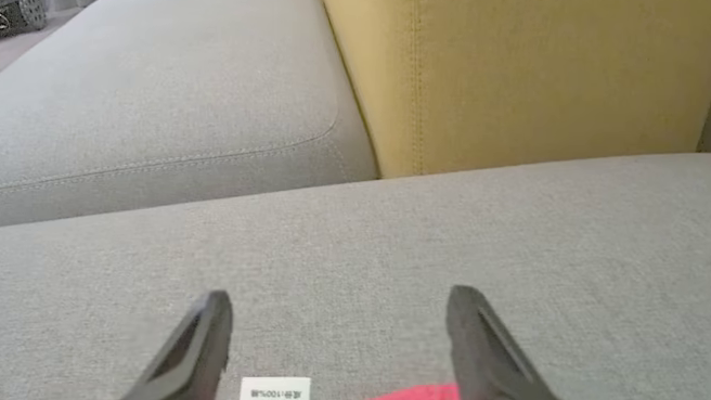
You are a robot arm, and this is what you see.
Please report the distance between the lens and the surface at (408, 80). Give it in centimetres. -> About 49.3 cm.
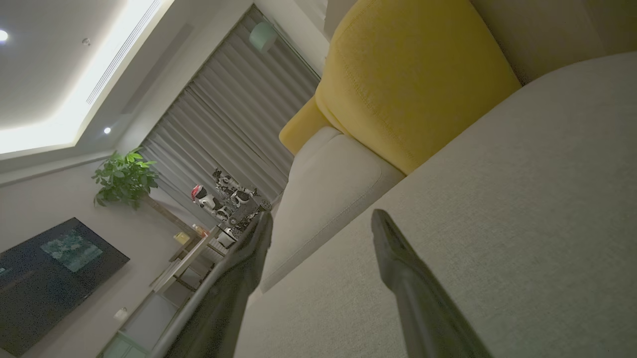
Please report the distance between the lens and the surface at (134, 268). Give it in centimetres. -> About 269.5 cm.
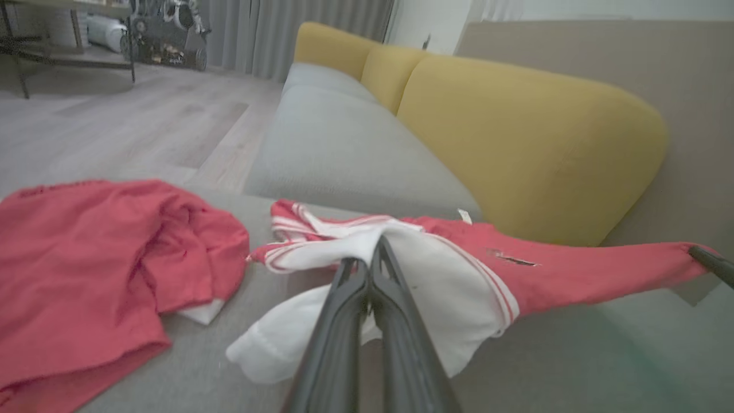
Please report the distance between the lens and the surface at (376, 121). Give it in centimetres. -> About 104.0 cm.
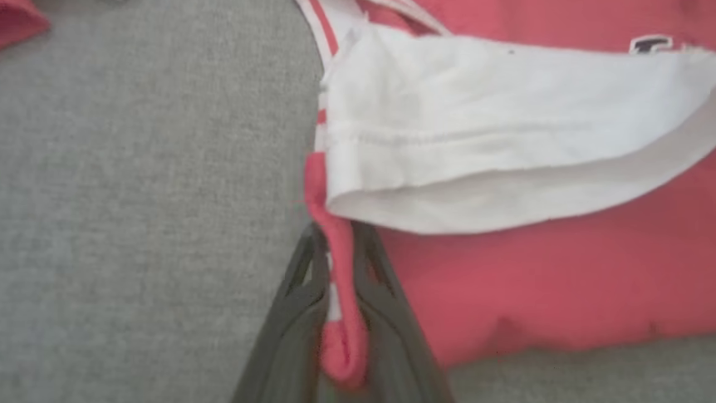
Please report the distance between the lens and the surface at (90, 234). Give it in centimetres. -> About 9.9 cm.
